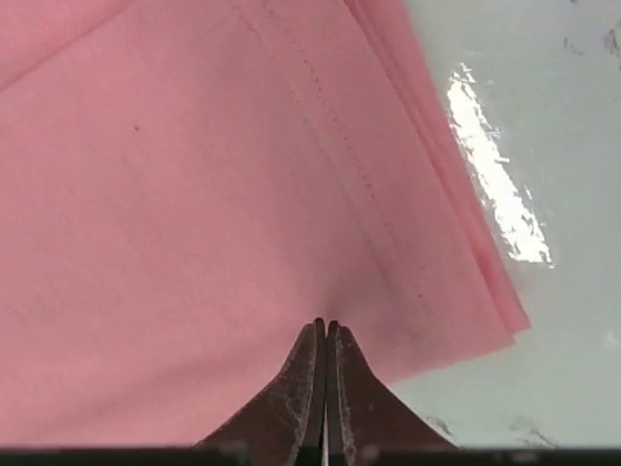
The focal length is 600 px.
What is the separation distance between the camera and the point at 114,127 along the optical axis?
0.157 metres

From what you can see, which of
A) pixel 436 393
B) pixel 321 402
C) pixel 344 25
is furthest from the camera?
pixel 436 393

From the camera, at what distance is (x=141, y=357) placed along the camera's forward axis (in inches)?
6.85

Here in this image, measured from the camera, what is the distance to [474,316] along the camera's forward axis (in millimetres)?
158

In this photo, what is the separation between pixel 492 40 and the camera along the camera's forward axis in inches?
5.52

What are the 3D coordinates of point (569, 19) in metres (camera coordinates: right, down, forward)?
(0.060, -0.049, 0.137)

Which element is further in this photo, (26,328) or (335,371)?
(26,328)

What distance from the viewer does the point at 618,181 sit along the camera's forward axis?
14.5 cm

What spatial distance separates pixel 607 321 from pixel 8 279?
166 mm

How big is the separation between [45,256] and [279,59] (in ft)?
0.280

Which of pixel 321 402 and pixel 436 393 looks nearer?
pixel 321 402

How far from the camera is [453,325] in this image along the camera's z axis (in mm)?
160

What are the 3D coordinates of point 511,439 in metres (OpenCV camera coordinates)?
(0.058, 0.059, 0.167)

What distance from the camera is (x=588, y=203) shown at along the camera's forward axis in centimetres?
14.7

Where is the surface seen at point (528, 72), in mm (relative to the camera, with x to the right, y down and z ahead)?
(52, -38, 141)

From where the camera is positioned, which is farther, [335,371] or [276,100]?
[276,100]

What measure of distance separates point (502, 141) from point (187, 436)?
123 mm

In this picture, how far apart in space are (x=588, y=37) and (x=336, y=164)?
2.59 inches

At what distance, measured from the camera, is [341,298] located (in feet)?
0.529

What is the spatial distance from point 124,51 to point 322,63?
0.049 metres

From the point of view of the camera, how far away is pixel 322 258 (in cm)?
15.9

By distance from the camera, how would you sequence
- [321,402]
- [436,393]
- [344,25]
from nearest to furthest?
[321,402]
[344,25]
[436,393]

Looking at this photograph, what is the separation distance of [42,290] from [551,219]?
140mm
